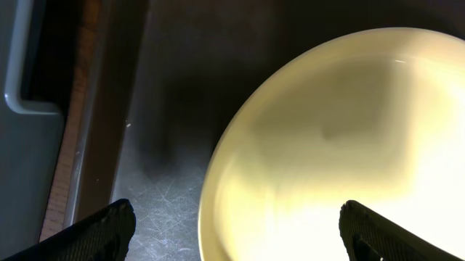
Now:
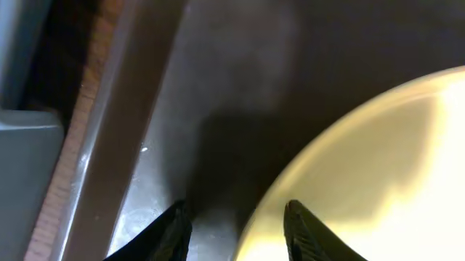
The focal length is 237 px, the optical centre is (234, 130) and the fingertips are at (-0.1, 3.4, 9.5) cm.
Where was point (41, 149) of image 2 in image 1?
[48, 133]
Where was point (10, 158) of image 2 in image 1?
[25, 138]
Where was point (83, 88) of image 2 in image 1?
[75, 84]
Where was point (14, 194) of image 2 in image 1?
[30, 169]
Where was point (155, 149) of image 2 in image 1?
[137, 125]
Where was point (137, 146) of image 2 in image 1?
[123, 124]
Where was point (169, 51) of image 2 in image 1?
[139, 49]
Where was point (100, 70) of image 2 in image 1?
[87, 69]
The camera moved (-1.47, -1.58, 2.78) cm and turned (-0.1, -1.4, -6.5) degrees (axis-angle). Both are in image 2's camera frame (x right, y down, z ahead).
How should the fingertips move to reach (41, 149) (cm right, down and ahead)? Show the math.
In image 1: (48, 133)
Lens distortion: small
With the camera's turn undone = (48, 133) rotated by (0.1, 1.4, 6.5) degrees = (58, 112)
Disparity in y = 112 - 149 = -37 px
Pixels from centre = 112 - 130 = -18 px
Depth = (focal length × move down - pixels from centre × move ahead) / disparity = (237 × (-1.58) - (-18) × 2.78) / (-37) = (-374.46 - (-50.04)) / (-37) = -324.42 / (-37) = 8.8 cm
Right of the camera ≈ -7.3 cm
Down from the camera ≈ 0.7 cm
Offset = (right, down, depth) - fingertips = (-7.3, 0.7, 8.8) - (-0.1, 3.4, 9.5) = (-7.2, -2.7, -0.7) cm
Between the fingers? no
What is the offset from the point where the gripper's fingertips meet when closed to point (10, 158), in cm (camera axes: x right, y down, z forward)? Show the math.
In image 1: (25, 138)
Lens distortion: small
With the camera's turn undone = (25, 138) rotated by (0.1, 1.4, 6.5) degrees = (36, 115)
Disparity in y = 115 - 158 = -43 px
Pixels from centre = 115 - 130 = -15 px
Depth = (focal length × move down - pixels from centre × move ahead) / disparity = (237 × (-1.58) - (-15) × 2.78) / (-43) = (-374.46 - (-41.7)) / (-43) = -332.76 / (-43) = 7.7 cm
Right of the camera = (x - centre x) × depth / focal length = (10 - 234) × 7.7 / 237 = -7.3 cm
Down from the camera = (y - centre y) × depth / focal length = (158 - 130) × 7.7 / 237 = 0.9 cm
Offset = (right, down, depth) - fingertips = (-7.3, 0.9, 7.7) - (-0.1, 3.4, 9.5) = (-7.2, -2.5, -1.8) cm
Between the fingers? no
